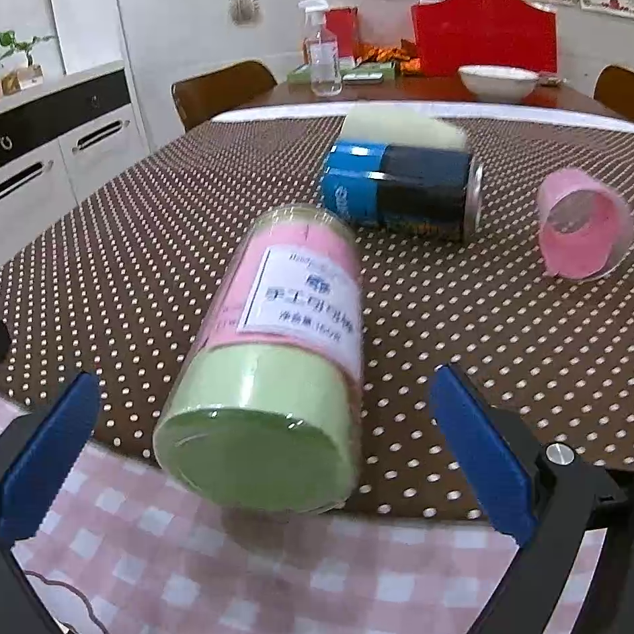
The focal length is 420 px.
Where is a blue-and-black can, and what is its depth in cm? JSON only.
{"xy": [421, 191], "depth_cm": 26.1}
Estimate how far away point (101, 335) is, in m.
0.250
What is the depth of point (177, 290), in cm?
28.4
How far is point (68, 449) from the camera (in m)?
0.089
